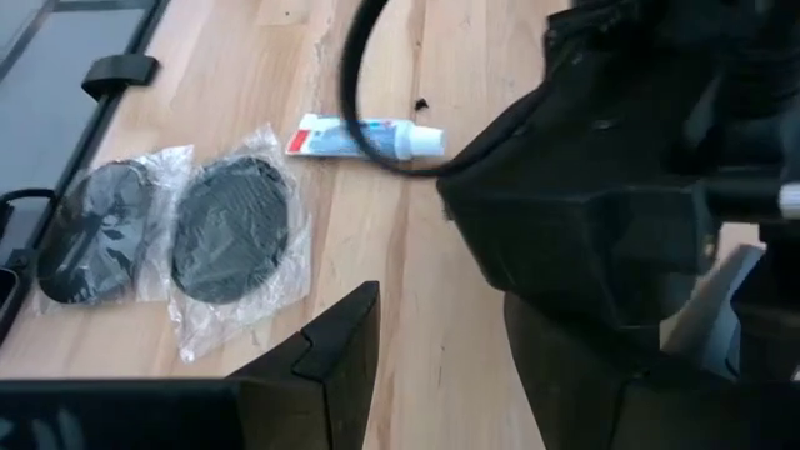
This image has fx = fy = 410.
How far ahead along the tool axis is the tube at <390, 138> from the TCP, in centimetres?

Approximately 14.8 centimetres.

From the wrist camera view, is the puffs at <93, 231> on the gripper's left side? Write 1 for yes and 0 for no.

1

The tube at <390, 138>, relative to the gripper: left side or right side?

Left.

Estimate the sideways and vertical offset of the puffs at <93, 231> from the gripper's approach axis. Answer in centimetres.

Left: 20.0 centimetres; down: 3.2 centimetres.

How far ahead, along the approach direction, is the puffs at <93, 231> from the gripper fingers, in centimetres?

Approximately 13.0 centimetres.

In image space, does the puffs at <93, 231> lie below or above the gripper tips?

Above.

